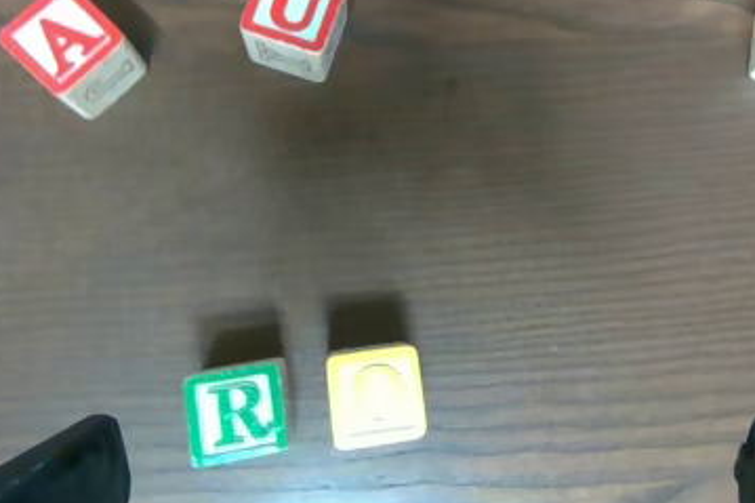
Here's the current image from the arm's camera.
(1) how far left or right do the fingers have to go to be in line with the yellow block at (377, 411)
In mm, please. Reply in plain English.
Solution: To line the gripper up with the yellow block at (377, 411), it needs to move 15 millimeters left.
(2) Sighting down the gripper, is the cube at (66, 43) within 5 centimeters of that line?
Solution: No
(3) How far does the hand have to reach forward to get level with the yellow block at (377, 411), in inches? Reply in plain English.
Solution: The gripper's remaining advance to be level with the yellow block at (377, 411) is 3.9 inches.
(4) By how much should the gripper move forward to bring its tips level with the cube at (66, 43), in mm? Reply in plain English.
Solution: Depth-wise, along the approach, the cube at (66, 43) lies in front of the fingers by 155 millimeters.
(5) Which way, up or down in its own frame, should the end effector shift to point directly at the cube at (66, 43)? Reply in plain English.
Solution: For pointing at the cube at (66, 43), the required vertical shift in the gripper's frame is up.
